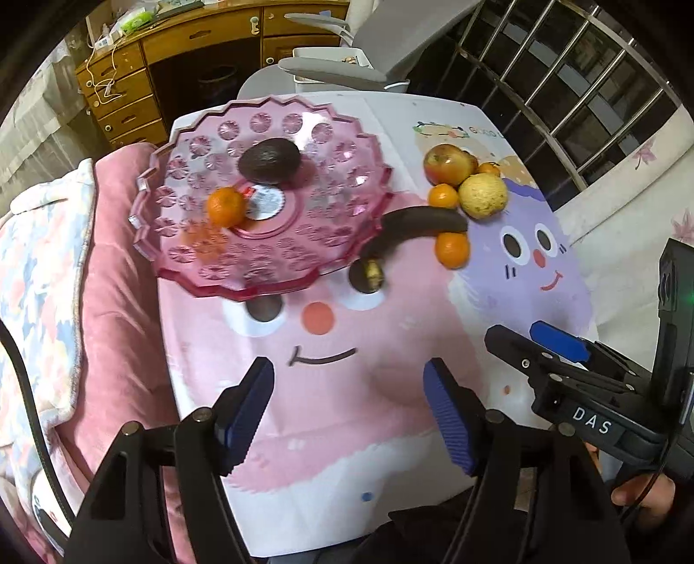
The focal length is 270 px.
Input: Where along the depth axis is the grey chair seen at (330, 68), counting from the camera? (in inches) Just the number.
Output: 15.5
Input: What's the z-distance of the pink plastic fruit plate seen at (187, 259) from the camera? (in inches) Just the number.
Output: 8.6
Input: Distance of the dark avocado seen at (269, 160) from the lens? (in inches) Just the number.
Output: 10.2
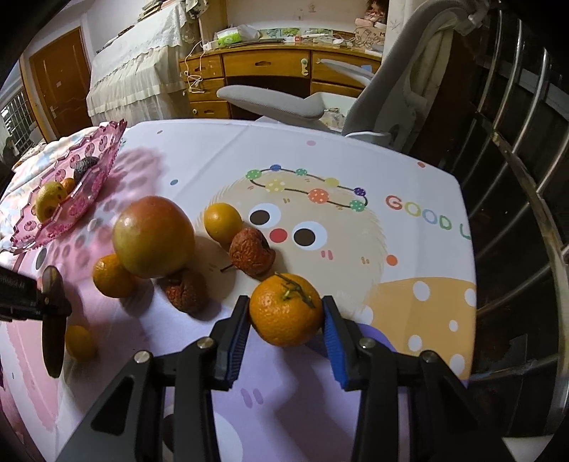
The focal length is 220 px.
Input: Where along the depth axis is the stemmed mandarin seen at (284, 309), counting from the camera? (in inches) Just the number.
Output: 3.9
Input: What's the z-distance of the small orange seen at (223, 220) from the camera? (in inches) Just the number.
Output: 6.3
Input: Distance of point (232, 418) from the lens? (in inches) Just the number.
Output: 4.1
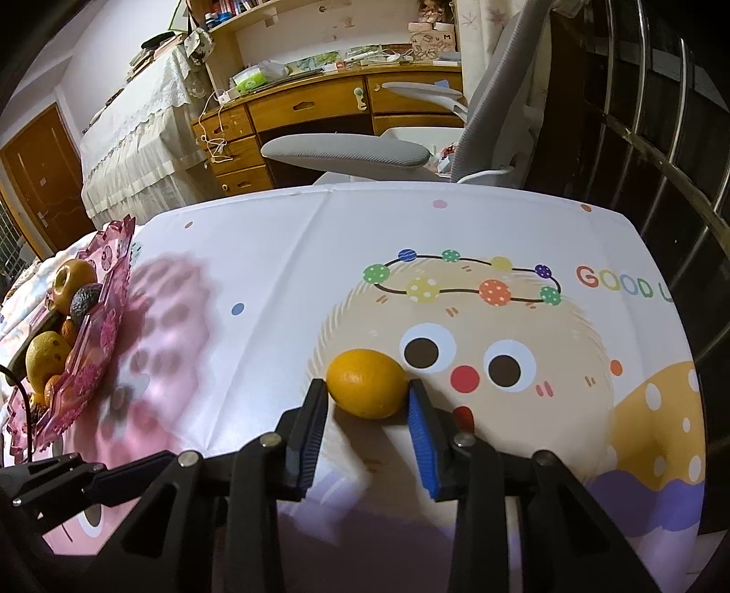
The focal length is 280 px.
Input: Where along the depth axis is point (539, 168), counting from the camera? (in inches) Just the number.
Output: 21.0
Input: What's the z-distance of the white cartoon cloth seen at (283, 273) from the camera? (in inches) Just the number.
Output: 7.6
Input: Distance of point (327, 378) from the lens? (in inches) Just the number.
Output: 4.8
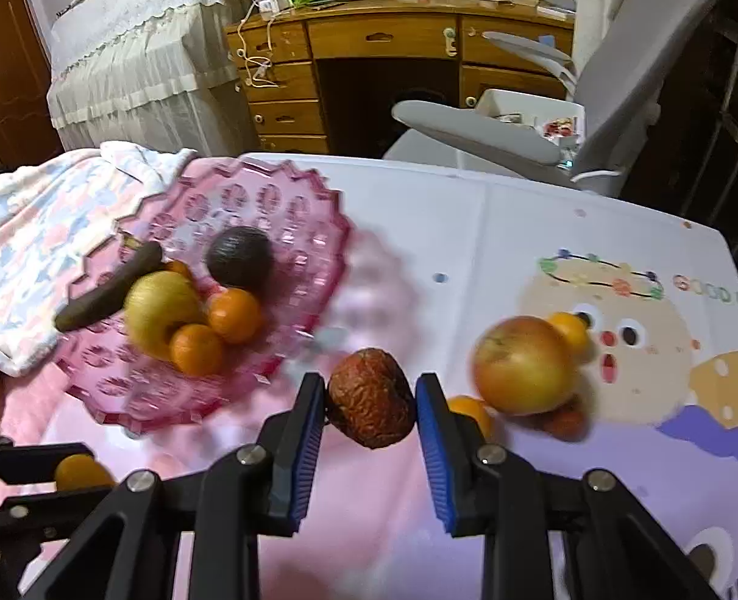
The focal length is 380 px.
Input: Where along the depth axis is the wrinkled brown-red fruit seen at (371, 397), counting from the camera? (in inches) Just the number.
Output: 4.3
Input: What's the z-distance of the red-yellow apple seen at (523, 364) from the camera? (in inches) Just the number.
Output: 7.5
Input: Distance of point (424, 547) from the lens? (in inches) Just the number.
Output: 7.5
